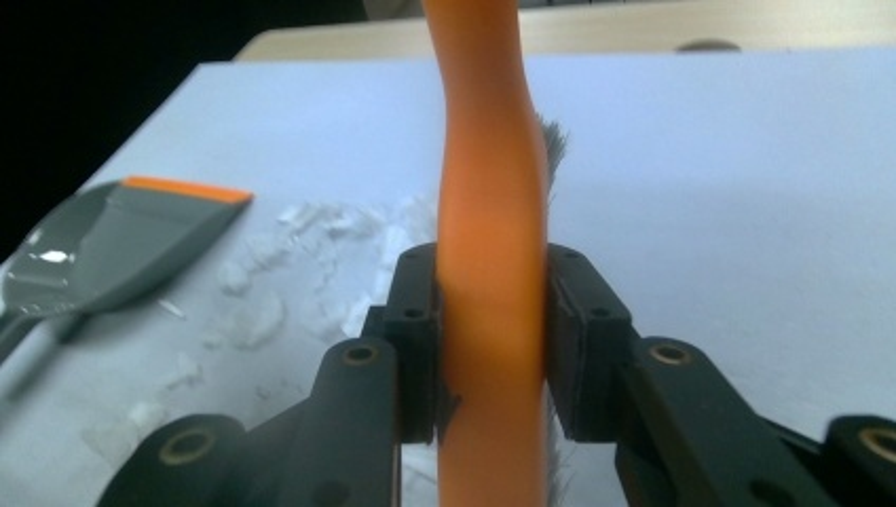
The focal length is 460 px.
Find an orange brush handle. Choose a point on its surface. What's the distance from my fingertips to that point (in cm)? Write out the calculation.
Where the fingertips would meet: at (483, 279), depth: about 11.2 cm
Orange brush handle: at (489, 254), depth: about 8.8 cm
Forward = object depth - fingertip depth = 8.8 - 11.2 = -2.4 cm
Right of the fingertips: about -0.1 cm
Down from the fingertips: about -0.6 cm
Total distance = sqrt(forward^2 + right^2 + down^2) = sqrt((-2.4)^2 + (-0.1)^2 + (-0.6)^2) = 2.5 cm
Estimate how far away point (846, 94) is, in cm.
25.5
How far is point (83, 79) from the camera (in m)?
0.67
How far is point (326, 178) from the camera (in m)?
0.35
